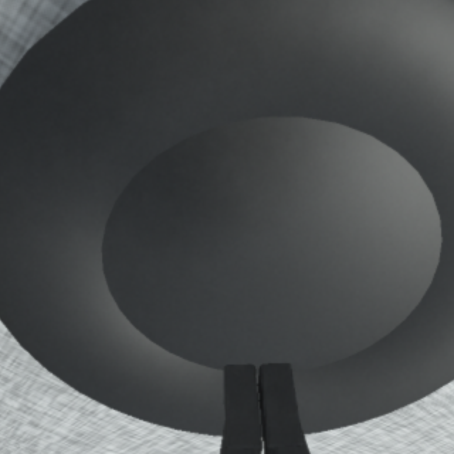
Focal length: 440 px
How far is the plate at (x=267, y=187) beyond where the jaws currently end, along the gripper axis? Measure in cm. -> 3.9 cm.
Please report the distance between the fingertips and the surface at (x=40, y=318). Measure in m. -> 0.086 m.
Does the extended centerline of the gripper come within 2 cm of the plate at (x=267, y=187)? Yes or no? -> No.
